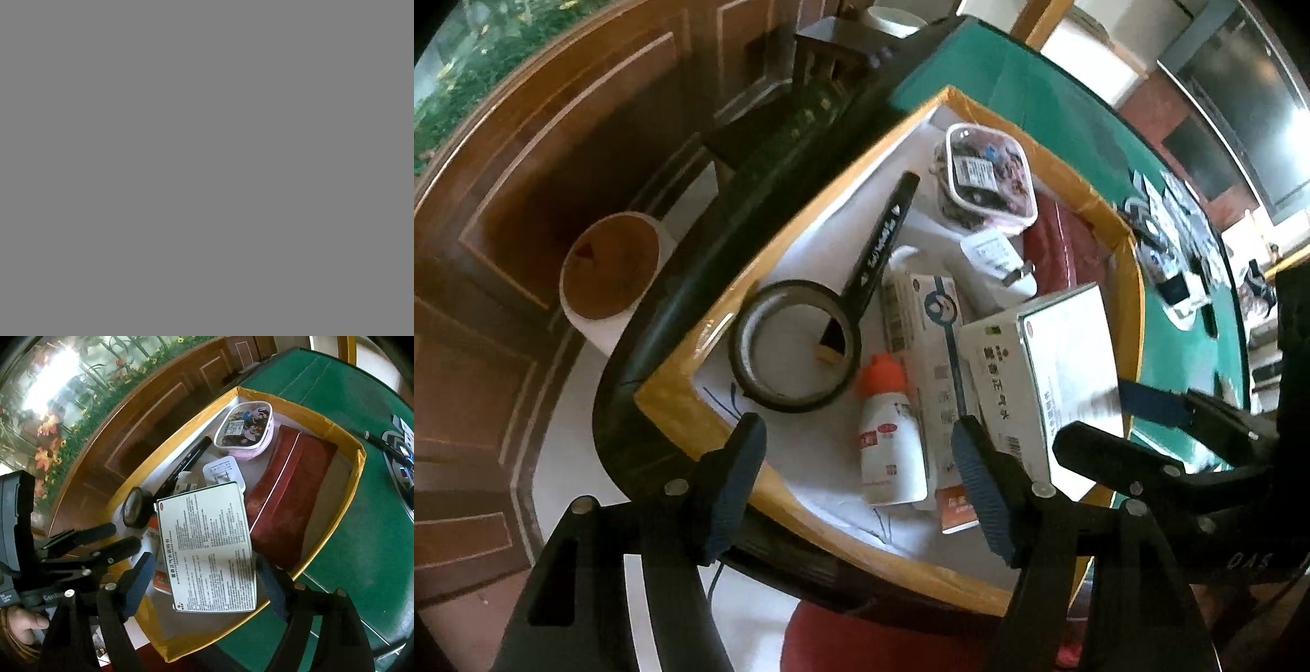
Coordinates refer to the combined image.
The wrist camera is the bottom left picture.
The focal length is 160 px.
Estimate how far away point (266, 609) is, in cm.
13.8
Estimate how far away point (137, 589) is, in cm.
7.9
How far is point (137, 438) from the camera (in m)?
0.81
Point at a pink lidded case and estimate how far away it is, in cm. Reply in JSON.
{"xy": [245, 426], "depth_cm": 18.0}
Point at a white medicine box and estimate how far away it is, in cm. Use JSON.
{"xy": [207, 553], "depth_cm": 12.3}
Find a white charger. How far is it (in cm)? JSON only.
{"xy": [224, 470], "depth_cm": 17.5}
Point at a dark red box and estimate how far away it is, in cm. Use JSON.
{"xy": [290, 496], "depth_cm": 13.9}
